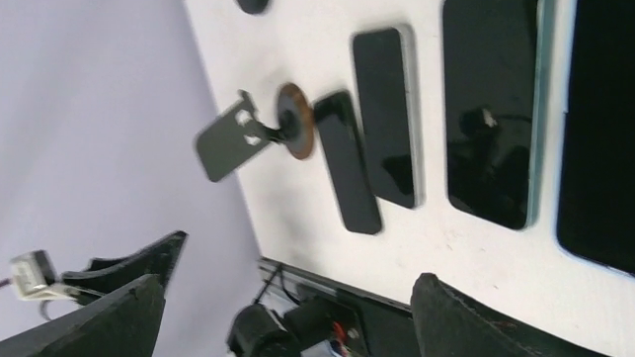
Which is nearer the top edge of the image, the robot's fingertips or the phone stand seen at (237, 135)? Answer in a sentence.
The phone stand seen at (237, 135) is nearer the top of the image than the robot's fingertips.
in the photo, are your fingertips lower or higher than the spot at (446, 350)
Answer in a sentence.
In the photo, the fingertips appear higher than the spot at (446, 350).
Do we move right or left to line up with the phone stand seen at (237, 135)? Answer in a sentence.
It's left for the phone stand seen at (237, 135).
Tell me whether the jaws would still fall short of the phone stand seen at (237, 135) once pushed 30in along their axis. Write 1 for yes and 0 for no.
0
